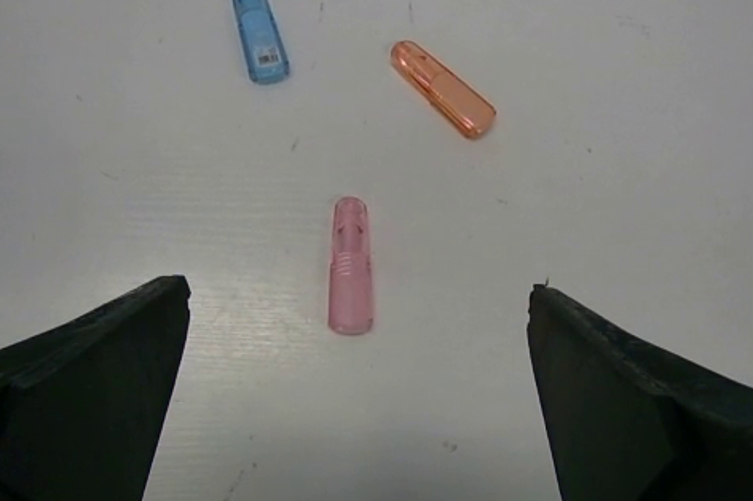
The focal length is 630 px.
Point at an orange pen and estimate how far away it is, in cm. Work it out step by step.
Location: (469, 112)
Edge pixels: (397, 42), (488, 130)
Size in the image = √((488 − 397)² + (130 − 42)²) = 127 px
True size ≈ 8.7 cm
Distance = focal length × true size / size in the image = 630 × 8.7 / 127 = 43.2 cm
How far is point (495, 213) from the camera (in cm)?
41.7
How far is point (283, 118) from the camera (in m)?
0.413
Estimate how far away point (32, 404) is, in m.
0.085
